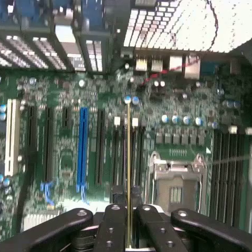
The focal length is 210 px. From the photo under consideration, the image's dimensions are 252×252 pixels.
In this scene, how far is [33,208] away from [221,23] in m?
0.269

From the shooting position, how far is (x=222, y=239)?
8.4 centimetres

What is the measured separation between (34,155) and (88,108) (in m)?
0.081

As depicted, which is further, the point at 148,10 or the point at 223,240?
the point at 148,10

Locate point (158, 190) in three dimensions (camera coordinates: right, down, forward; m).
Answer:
(0.039, 0.079, 0.254)

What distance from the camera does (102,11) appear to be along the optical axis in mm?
135

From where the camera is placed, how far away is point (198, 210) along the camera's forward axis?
25.8 cm

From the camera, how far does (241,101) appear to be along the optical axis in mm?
268

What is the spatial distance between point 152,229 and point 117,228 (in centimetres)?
1.5

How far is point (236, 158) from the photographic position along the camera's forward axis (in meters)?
0.264

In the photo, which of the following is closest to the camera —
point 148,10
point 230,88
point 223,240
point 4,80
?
point 223,240

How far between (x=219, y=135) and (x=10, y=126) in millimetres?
249

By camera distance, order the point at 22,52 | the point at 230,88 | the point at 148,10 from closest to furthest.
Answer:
the point at 148,10 → the point at 22,52 → the point at 230,88

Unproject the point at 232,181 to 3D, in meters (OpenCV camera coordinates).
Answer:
(0.132, 0.070, 0.263)

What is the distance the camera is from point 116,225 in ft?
0.292

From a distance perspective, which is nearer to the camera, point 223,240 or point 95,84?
point 223,240

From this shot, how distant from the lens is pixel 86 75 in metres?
0.249

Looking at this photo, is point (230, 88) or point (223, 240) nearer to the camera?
point (223, 240)

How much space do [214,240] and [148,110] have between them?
182 millimetres

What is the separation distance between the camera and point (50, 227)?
85mm

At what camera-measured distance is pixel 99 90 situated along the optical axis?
0.251 meters

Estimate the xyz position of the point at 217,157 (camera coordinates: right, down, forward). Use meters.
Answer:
(0.113, 0.039, 0.260)

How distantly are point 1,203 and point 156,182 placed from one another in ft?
0.623
